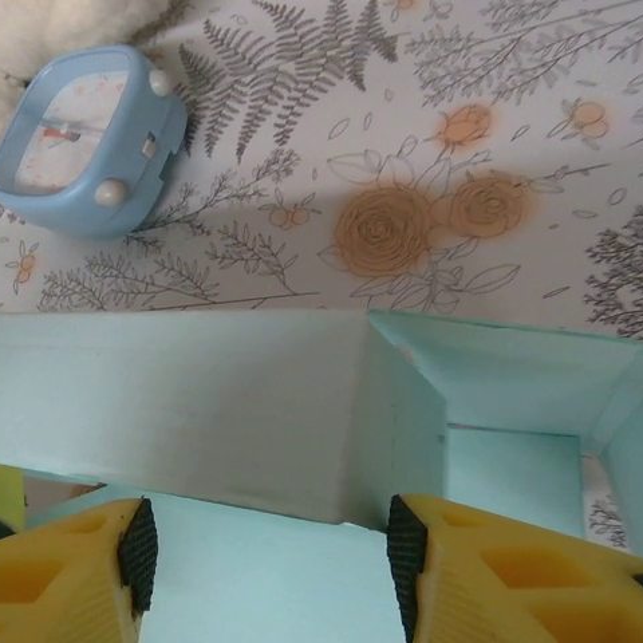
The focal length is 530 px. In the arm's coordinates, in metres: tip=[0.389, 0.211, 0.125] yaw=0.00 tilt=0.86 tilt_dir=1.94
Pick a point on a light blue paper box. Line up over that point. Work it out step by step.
Light blue paper box: at (4, 385)
Spot straight below the gripper: (273, 520)
Error right in the image ≈ -0.072 m
Error up in the image ≈ 0.031 m
Image right, in the arm's axes = (cos(yaw), sin(yaw)) = (cos(0.00), sin(0.00)) = (1.000, 0.000)
Image up, in the arm's axes = (-sin(yaw), cos(yaw)) = (0.000, 1.000)
Move = error right * image right + error up * image up = -0.072 * (1.000, 0.000) + 0.031 * (0.000, 1.000) = (-0.072, 0.031) m
Target = tip + move = (0.389, 0.211) + (-0.072, 0.031) = (0.317, 0.242) m
Length of the move = sqrt((-0.072)^2 + 0.031^2) = 0.078 m
Lined up to begin with (within 0.02 m)? 0.078 >= 0.02, so no
